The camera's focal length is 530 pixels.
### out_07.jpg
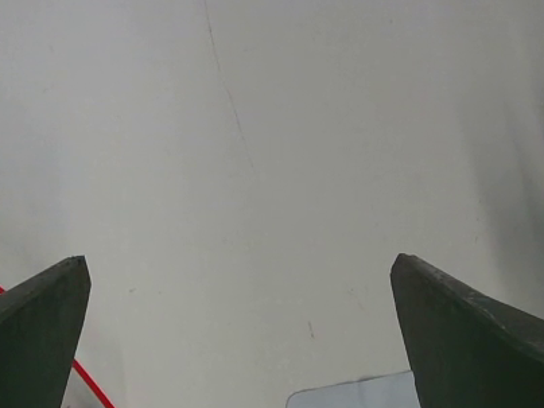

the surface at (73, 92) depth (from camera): 31.9 cm
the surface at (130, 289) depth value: 30.6 cm
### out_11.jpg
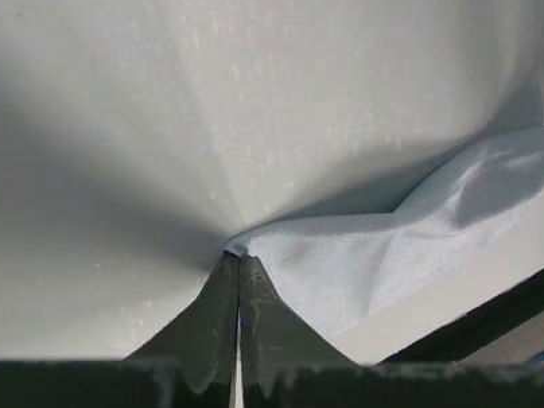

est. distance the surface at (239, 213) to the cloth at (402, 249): 7.1 cm
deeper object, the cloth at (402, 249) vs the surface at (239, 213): the cloth at (402, 249)
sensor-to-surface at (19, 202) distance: 10.9 cm
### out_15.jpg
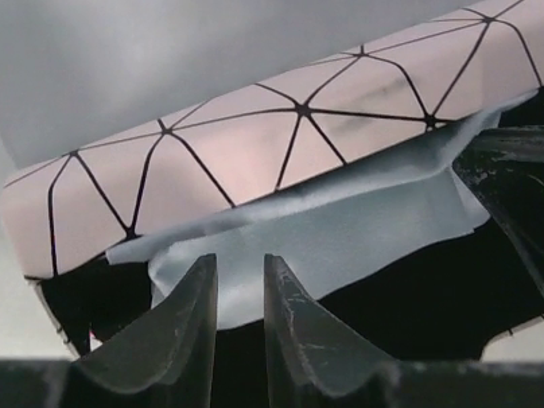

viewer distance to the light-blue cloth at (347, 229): 17.2 cm
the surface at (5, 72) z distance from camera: 13.0 cm
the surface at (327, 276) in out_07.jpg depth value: 35.7 cm
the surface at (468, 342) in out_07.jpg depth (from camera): 10.1 cm
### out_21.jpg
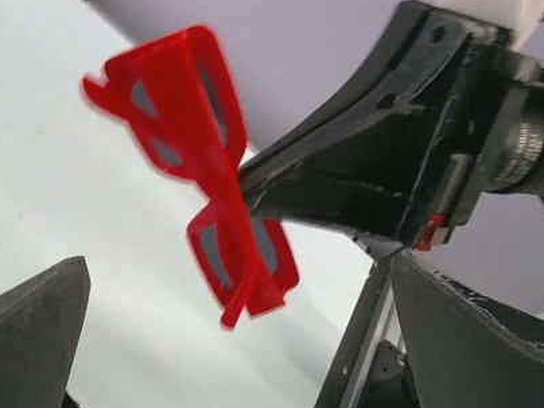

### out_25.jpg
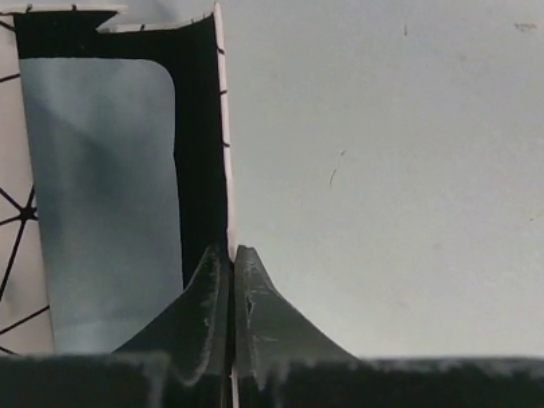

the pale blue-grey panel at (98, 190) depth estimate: 17.8 cm
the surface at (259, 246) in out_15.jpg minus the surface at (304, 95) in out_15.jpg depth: 2.7 cm
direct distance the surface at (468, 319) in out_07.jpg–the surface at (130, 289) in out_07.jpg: 24.0 cm
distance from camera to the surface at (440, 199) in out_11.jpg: 17.3 cm
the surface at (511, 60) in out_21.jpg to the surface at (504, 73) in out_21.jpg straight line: 0.6 cm
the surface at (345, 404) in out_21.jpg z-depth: 65.4 cm
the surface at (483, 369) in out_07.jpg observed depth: 9.6 cm
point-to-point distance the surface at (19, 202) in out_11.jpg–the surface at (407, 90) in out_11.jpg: 10.4 cm
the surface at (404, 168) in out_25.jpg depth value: 16.5 cm
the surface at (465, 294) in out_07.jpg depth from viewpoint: 11.2 cm
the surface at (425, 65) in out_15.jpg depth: 14.1 cm
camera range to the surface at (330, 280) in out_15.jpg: 17.5 cm
